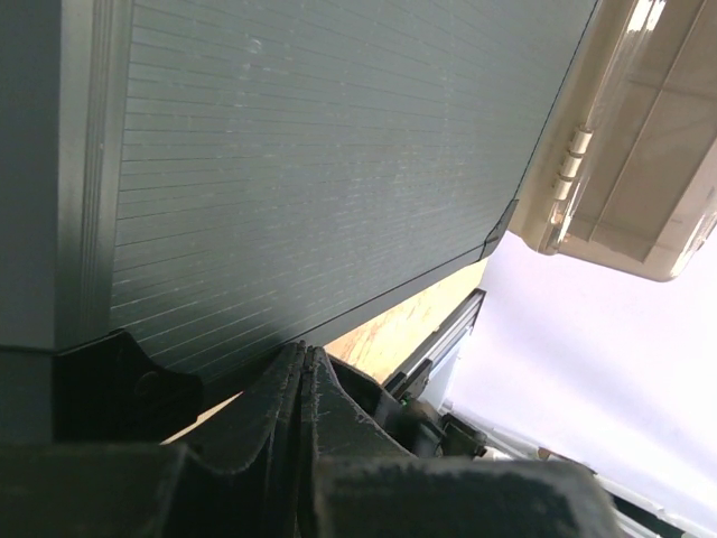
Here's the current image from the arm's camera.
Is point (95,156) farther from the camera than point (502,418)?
No.
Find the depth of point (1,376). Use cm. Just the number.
7.6
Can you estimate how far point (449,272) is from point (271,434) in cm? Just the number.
19.6
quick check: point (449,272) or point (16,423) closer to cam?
point (16,423)
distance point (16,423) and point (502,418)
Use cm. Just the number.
99.1
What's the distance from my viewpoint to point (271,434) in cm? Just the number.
7.8
